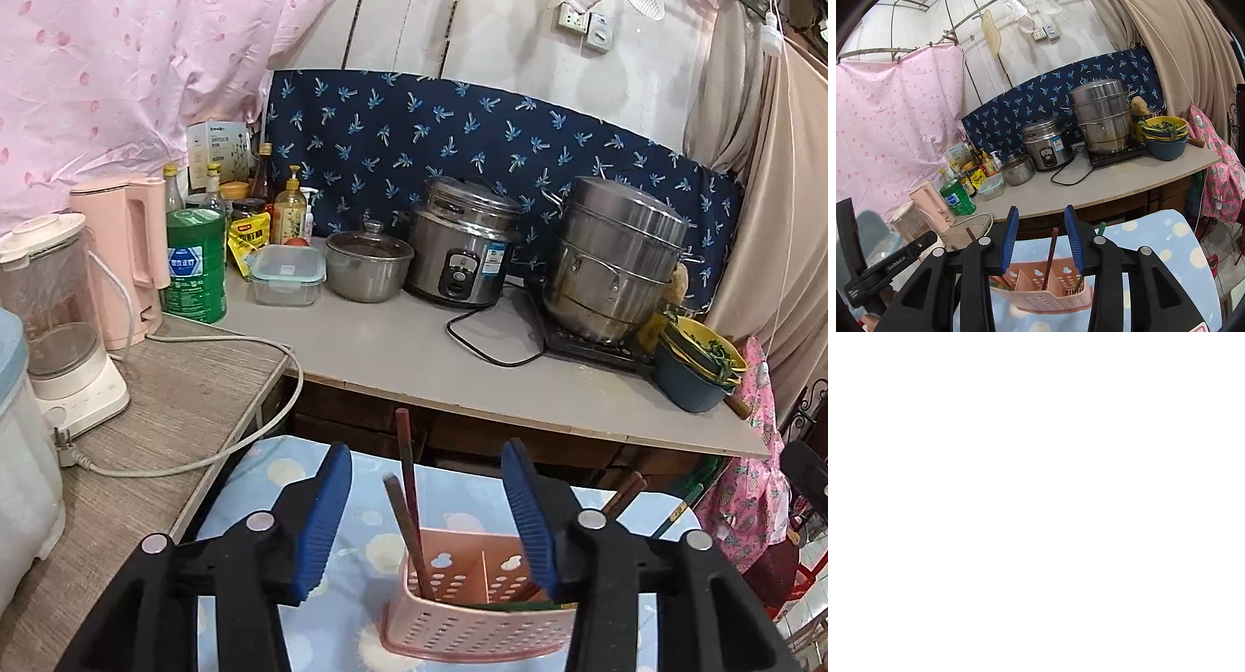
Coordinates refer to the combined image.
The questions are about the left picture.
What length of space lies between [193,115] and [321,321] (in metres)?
0.606

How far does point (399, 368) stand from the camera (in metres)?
0.601

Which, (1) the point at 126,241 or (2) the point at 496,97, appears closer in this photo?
(1) the point at 126,241

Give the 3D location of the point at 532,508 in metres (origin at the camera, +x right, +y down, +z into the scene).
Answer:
(0.029, 0.042, 0.083)

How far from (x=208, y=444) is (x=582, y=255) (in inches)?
27.28

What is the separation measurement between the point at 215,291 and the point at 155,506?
403 mm

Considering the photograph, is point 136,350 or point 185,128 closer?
point 136,350

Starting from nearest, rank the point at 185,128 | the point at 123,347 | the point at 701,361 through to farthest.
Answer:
the point at 123,347
the point at 701,361
the point at 185,128

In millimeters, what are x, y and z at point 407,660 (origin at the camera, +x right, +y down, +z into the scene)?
(-8, 294, 250)

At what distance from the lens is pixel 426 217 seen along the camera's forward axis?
765mm

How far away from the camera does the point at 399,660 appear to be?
0.815 ft

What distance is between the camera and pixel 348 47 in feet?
2.850

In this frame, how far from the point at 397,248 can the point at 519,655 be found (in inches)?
28.39

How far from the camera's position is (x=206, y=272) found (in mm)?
544

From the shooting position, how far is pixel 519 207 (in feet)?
2.508

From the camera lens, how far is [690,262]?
0.873 meters

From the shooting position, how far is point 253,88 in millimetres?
778

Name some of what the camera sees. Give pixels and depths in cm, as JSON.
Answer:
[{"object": "pink kettle", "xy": [120, 259], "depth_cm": 39.1}, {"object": "steel steamer pot", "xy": [612, 259], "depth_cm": 64.1}, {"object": "grey counter", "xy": [425, 349], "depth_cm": 66.7}, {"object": "pink perforated utensil basket", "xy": [473, 621], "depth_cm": 20.0}, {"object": "rice cooker", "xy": [463, 253], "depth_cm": 75.5}, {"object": "small pot", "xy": [366, 261], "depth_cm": 73.2}]
